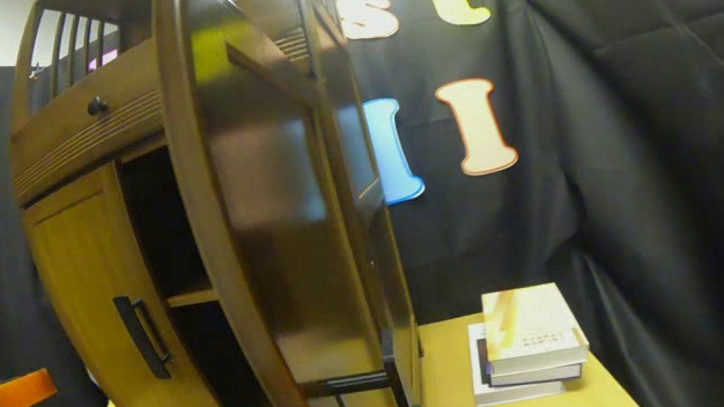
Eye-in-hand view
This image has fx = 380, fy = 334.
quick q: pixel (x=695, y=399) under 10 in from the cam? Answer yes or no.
no

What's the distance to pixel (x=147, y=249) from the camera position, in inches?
approximately 16.6 in

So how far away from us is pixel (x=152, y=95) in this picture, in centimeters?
approximately 36.8 cm

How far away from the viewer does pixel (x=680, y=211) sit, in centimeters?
approximately 61.5 cm

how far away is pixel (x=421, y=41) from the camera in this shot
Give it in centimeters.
approximately 98.2 cm

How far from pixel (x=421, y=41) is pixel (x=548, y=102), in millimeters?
approximately 410 mm

